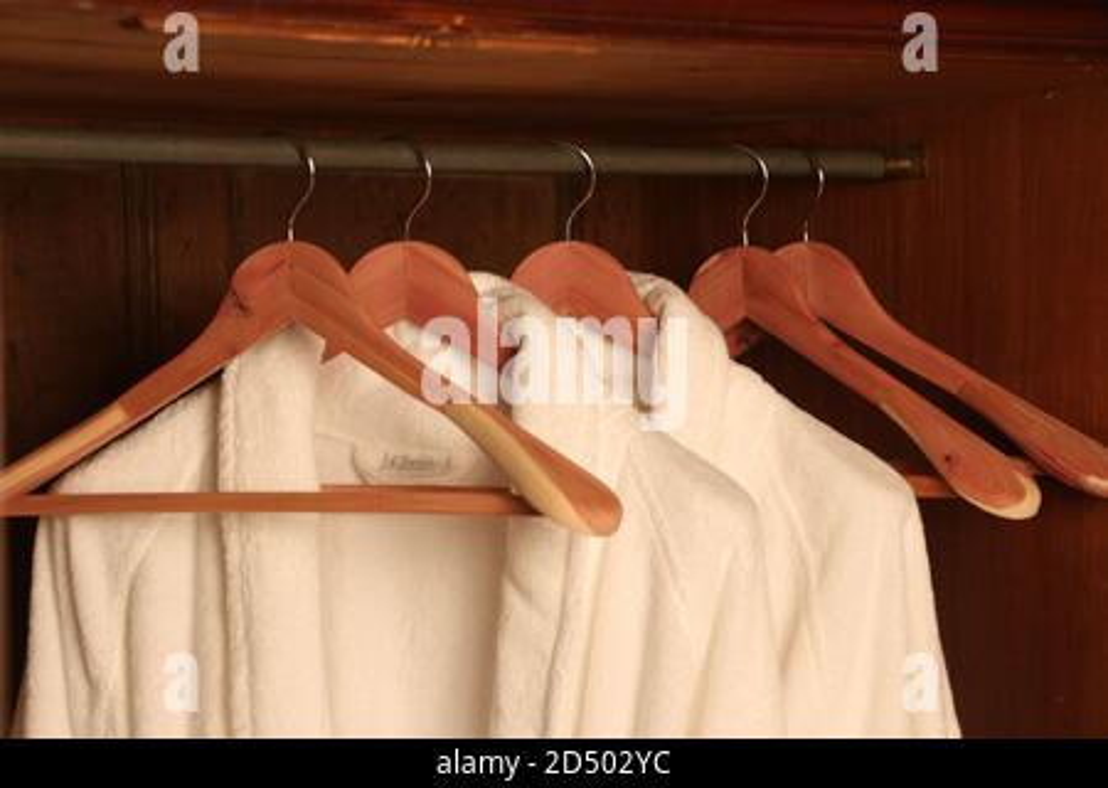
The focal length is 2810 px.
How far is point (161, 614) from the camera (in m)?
1.767
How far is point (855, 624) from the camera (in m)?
1.811
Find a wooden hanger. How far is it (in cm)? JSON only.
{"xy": [803, 333], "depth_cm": 194.3}
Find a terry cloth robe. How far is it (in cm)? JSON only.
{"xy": [395, 582], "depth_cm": 182.7}
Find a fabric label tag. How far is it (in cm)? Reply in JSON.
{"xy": [402, 464], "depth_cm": 183.0}
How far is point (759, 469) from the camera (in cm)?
186.5
